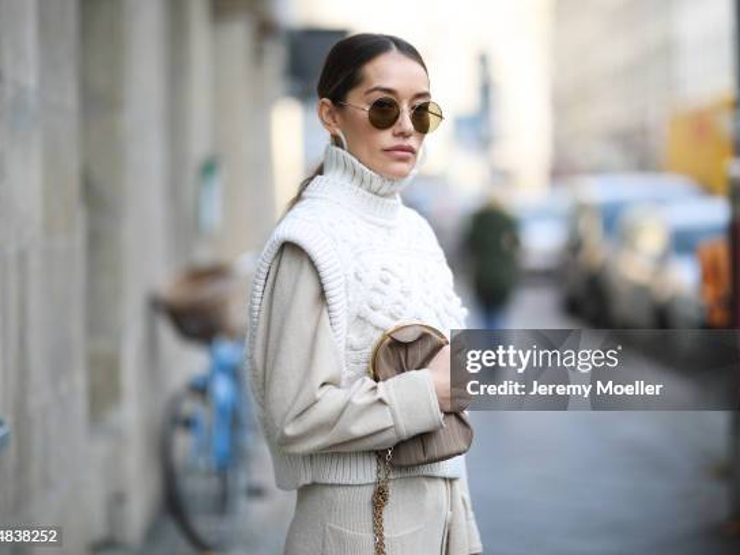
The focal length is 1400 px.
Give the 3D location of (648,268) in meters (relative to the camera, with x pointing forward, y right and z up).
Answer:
(16.99, 3.38, 0.11)

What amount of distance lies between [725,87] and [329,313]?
47.1 m

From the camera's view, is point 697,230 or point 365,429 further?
point 697,230

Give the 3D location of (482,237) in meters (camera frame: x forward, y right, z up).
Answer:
(14.55, 1.17, 0.42)

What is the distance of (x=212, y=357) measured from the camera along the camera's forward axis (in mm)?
7750

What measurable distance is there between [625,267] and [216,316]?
1139 centimetres

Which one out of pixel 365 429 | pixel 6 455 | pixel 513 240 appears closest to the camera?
pixel 365 429

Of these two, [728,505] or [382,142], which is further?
[728,505]

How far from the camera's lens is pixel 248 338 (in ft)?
9.10

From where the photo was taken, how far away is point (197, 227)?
10.1 m

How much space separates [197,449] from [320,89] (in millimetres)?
5062

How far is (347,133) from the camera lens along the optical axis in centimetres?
279

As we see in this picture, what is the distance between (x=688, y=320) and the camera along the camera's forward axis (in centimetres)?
1437

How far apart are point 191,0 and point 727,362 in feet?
25.9

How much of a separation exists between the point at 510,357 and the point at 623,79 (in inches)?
2711

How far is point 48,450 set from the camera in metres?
5.10

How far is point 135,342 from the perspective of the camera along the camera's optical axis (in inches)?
284

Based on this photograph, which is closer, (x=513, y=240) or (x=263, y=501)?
(x=263, y=501)

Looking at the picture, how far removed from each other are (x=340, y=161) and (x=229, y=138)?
36.5 ft

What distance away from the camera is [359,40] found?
2770 millimetres

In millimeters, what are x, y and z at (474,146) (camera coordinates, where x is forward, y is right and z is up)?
(32460, 2418, 3050)

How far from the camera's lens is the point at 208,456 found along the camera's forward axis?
300 inches

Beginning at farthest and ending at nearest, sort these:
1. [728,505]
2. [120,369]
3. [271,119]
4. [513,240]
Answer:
[271,119]
[513,240]
[728,505]
[120,369]
